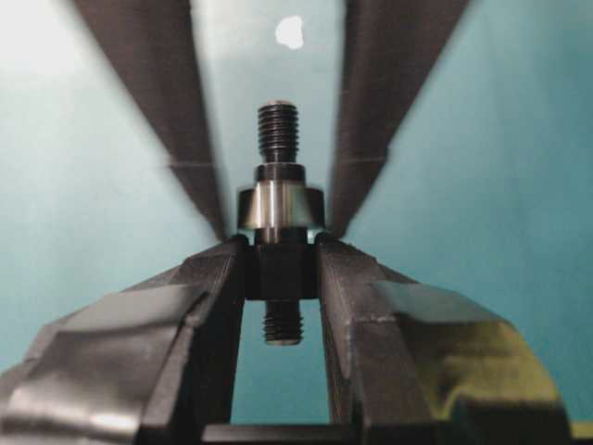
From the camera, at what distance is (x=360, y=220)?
0.751ft

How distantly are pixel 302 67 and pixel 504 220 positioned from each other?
0.102m

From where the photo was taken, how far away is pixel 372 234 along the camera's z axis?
227mm

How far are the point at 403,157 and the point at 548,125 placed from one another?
0.199ft

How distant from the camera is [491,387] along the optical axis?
0.064 m

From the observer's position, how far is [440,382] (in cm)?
6.5

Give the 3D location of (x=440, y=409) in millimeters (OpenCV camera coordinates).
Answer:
(15, 18, 61)

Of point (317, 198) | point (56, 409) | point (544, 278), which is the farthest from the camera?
point (544, 278)

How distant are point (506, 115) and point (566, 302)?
78 mm

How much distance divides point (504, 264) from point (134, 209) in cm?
14.0

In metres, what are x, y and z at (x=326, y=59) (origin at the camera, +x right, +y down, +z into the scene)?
(0.014, -0.072, 0.252)

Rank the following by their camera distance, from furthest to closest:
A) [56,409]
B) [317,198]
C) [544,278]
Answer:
[544,278]
[317,198]
[56,409]

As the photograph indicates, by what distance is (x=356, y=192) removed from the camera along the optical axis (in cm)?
11.7

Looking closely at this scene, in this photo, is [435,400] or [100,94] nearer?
[435,400]

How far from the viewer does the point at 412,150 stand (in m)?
0.238

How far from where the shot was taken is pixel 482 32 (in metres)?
0.257

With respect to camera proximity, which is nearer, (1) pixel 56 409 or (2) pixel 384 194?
(1) pixel 56 409

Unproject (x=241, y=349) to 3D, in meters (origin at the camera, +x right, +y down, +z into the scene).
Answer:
(-0.018, 0.042, 0.213)

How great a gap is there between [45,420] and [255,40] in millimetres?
220

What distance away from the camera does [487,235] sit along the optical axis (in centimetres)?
22.7

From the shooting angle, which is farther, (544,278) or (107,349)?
(544,278)

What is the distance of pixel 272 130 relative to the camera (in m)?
0.157

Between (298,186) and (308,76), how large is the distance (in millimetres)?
109
